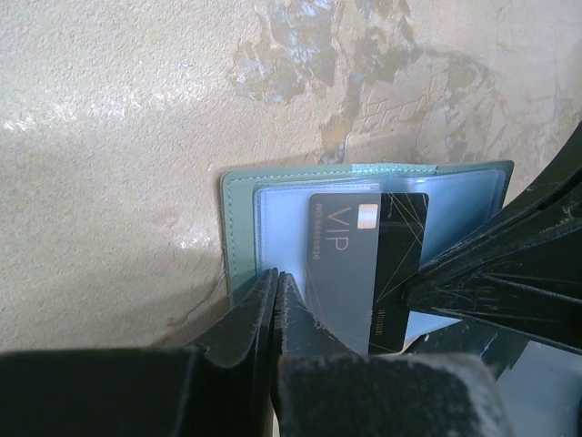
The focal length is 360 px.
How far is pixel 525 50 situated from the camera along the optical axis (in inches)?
11.91

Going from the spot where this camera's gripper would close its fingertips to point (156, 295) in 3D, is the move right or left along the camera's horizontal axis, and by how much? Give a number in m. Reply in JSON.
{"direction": "left", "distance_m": 0.042}

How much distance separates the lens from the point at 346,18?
168 mm

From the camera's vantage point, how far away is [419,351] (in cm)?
24.3

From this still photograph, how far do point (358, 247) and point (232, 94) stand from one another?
0.083 metres

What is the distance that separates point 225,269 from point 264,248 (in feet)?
0.059

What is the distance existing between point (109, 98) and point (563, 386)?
64.5cm

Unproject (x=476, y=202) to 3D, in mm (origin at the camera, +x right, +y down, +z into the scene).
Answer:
(91, -10, 179)

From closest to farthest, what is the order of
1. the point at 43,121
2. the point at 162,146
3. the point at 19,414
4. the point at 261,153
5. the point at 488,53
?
1. the point at 19,414
2. the point at 43,121
3. the point at 162,146
4. the point at 261,153
5. the point at 488,53

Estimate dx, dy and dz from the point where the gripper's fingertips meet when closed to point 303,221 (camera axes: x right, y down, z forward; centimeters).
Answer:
(1.1, -2.4, 0.4)

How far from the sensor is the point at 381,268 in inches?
6.44

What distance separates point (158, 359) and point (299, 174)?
12.4cm

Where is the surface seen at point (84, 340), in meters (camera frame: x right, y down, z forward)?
(-0.068, 0.038, 0.113)

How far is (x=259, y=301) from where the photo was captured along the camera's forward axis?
107 mm

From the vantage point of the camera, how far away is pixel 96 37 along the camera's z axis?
105 millimetres

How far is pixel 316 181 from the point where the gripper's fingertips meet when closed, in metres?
0.045

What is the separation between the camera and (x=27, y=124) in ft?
0.319

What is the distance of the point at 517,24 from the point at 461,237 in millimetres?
221

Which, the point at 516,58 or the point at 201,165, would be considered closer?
the point at 201,165

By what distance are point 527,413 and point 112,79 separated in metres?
0.514

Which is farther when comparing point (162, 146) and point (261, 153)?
point (261, 153)

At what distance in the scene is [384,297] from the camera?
169mm

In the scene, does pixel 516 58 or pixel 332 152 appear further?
pixel 516 58

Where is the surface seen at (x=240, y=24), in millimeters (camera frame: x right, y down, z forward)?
(-21, -75, 134)

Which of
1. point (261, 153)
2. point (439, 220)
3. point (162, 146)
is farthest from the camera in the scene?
point (439, 220)

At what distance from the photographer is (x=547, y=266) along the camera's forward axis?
0.461 feet

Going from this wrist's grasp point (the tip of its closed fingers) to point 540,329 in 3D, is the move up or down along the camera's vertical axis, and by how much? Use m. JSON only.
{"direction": "down", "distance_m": 0.022}
